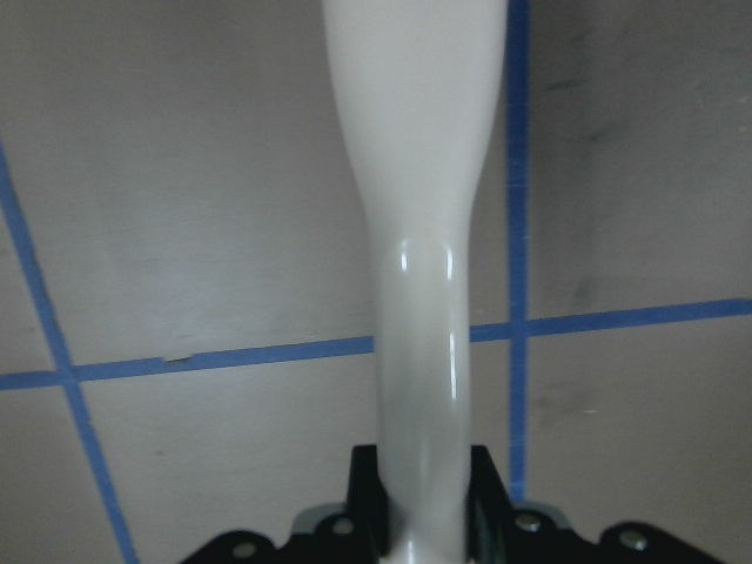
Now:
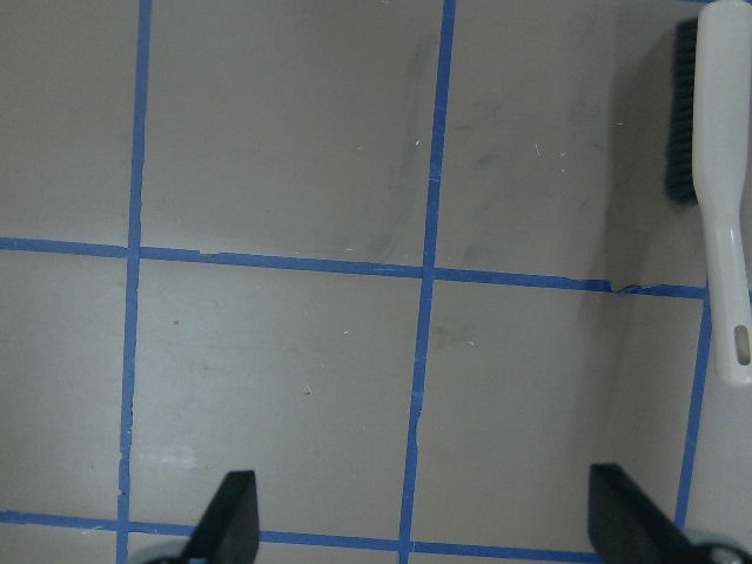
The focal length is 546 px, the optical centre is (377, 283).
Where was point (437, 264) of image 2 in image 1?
[531, 317]
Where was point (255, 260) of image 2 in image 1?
[249, 356]
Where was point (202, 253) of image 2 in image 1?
[167, 360]
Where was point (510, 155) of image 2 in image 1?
[642, 122]
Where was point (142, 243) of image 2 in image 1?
[76, 362]
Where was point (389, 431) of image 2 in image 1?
hidden
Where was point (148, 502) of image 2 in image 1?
out of view
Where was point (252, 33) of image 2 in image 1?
out of view
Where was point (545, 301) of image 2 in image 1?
[702, 339]
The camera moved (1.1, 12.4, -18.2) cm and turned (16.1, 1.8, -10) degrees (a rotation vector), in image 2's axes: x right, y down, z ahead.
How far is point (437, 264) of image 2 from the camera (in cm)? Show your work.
Same point in image 1: (531, 317)
Lens distortion: small
With the camera's turn undone = (531, 317) rotated by (-16.1, -1.8, 10) degrees = (500, 504)
Shift in y = 504 - 264 = 240 px
Pixels from centre = 504 - 283 = 221 px
Depth = (focal length * move down - pixels from centre * move ahead) / shift = (546 * 12.4 - 221 * (-18.2)) / 240 = (6770.4 - (-4022.2)) / 240 = 10792.6 / 240 = 45.0 cm
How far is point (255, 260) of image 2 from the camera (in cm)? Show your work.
Same point in image 1: (249, 356)
Lens distortion: small
With the camera's turn undone = (249, 356) rotated by (-16.1, -1.8, 10) degrees = (194, 495)
Shift in y = 495 - 260 = 235 px
Pixels from centre = 495 - 283 = 212 px
Depth = (focal length * move down - pixels from centre * move ahead) / shift = (546 * 12.4 - 212 * (-18.2)) / 235 = (6770.4 - (-3858.4)) / 235 = 10628.8 / 235 = 45.2 cm
